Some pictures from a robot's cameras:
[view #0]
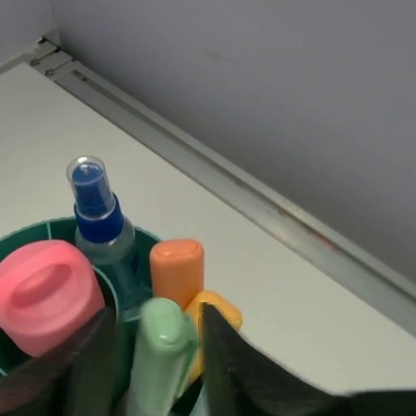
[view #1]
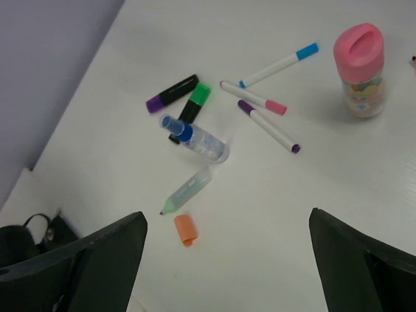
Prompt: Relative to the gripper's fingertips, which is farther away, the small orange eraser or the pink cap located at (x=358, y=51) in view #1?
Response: The small orange eraser.

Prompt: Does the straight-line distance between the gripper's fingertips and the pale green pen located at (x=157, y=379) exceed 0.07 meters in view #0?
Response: No.

